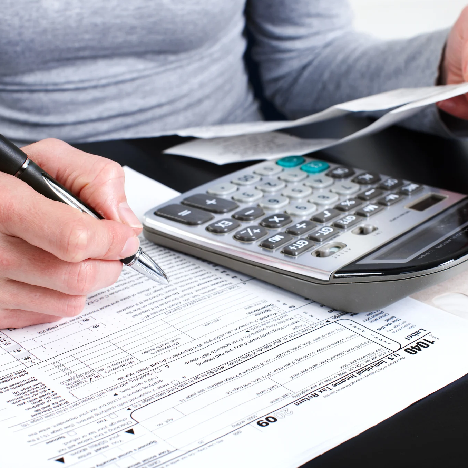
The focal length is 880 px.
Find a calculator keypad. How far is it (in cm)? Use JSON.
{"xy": [288, 202], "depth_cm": 43.4}
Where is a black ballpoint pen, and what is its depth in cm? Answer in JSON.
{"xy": [14, 161], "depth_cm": 35.9}
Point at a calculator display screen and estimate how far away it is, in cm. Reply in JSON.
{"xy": [448, 234], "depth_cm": 39.4}
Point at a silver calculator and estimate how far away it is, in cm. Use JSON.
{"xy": [340, 229], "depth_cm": 40.2}
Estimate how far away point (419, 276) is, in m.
0.356
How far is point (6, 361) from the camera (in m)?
0.342
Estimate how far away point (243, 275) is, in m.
0.398
